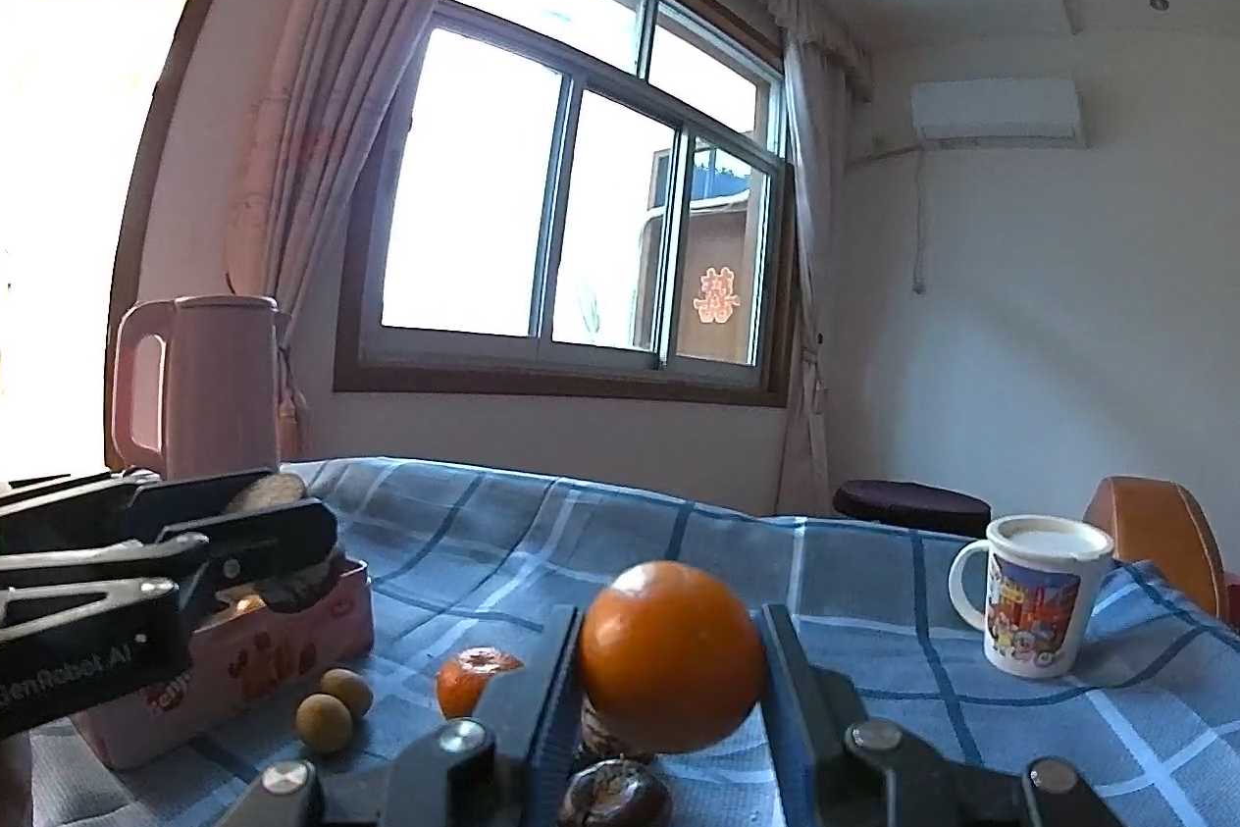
- Suppose the large orange located at (669, 646) got nudged directly toward the small orange located at (467, 672). Would it move to the left or right in the image?
= left
- Which sits closer to the frame's left border: the printed mug located at (1051, 566) or the small orange located at (467, 672)?
= the small orange
- With the photo rotated by one half turn, is the printed mug located at (1051, 566) to the right or left of the large orange located at (669, 646)?
= left
- If the robot must push one through a tight opening, which is the safer choice, the large orange located at (669, 646) or the printed mug located at (1051, 566)?
= the large orange
- Rejecting the object shown lower in the frame, which of the small orange located at (467, 672) or the pink jug located at (217, 339) would be chosen?
= the pink jug
- Scanning this photo from top to bottom, which do you reach first, the pink jug located at (217, 339) or the large orange located at (669, 646)?
= the pink jug
